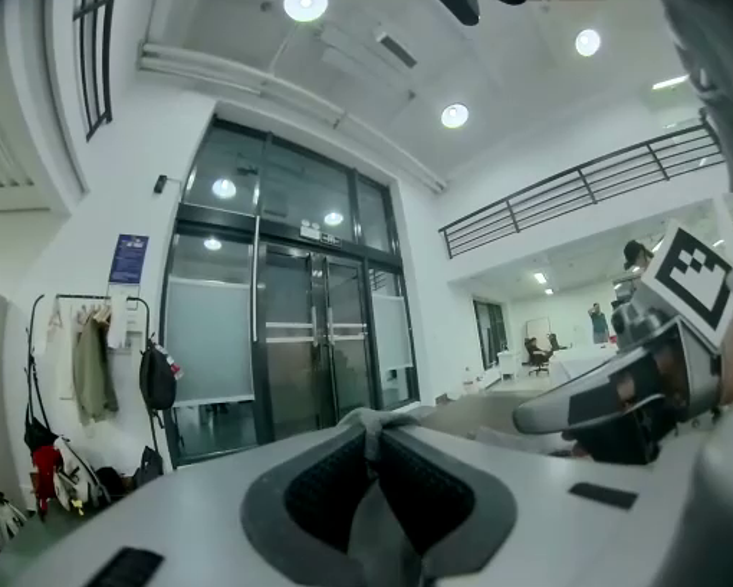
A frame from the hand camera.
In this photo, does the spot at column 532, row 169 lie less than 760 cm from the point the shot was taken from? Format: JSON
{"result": true}

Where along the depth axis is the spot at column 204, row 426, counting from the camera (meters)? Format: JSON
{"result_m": 1.588}

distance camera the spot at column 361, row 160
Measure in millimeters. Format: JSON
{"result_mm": 3710}

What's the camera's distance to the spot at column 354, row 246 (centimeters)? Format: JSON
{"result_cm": 328.5}

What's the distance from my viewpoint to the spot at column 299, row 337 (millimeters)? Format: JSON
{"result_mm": 2445}

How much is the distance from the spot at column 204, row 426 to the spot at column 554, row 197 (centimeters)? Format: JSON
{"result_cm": 587.2}

